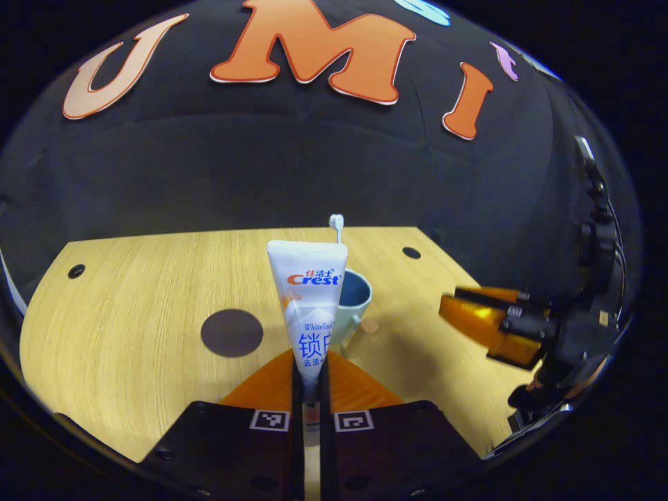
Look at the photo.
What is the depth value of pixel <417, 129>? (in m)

0.509 m.

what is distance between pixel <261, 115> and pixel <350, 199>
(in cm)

35.9 cm.

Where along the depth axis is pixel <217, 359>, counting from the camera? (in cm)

25.6 cm.

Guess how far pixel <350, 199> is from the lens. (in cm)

62.9 cm.

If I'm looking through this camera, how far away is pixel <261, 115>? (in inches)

14.5 in.

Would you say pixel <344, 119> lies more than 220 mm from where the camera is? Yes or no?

Yes.

